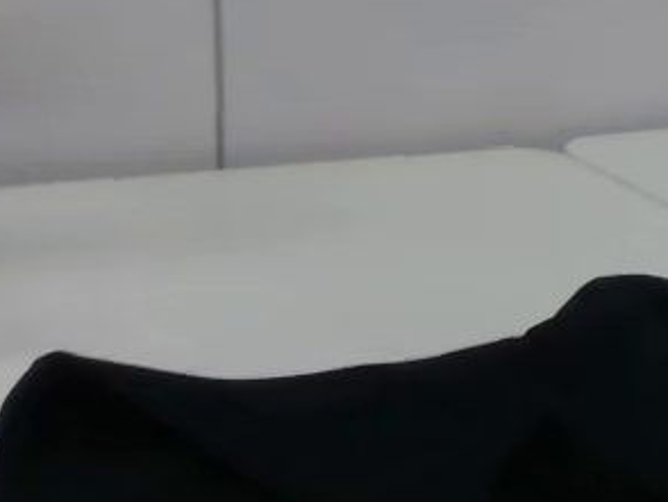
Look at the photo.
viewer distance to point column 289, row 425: 0.476 m.
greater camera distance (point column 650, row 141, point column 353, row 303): Point column 650, row 141.
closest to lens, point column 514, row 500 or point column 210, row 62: Point column 514, row 500.
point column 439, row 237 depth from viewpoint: 0.695 m.
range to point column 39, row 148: 0.784 m.
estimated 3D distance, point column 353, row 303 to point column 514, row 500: 0.183 m.
